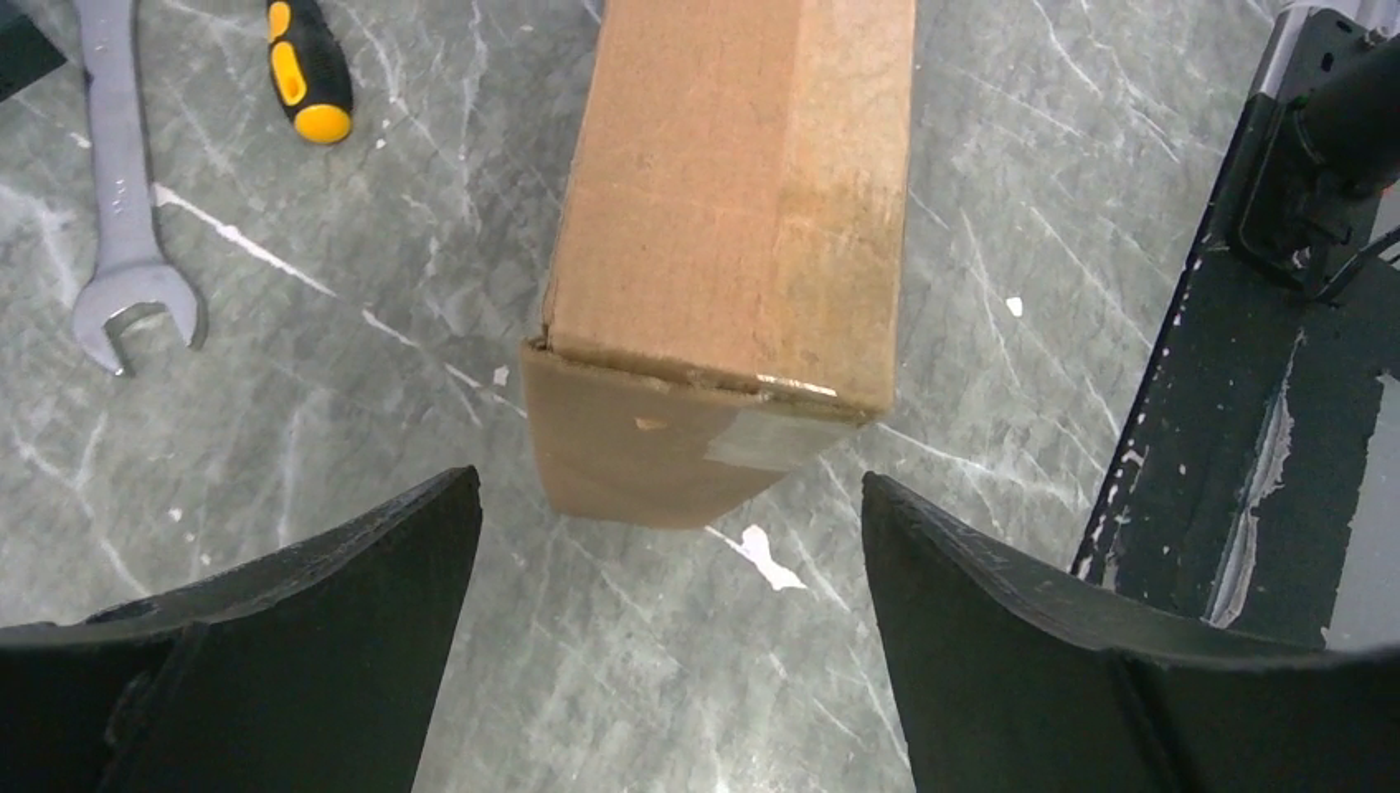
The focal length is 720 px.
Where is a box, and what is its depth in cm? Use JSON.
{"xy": [707, 364], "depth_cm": 11.5}
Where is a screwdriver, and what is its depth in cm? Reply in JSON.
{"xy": [312, 90], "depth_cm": 28.7}
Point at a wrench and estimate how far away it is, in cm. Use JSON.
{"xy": [137, 281], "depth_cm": 27.4}
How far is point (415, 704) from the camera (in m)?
0.116
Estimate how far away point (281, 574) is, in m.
0.089
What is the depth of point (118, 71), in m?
0.299
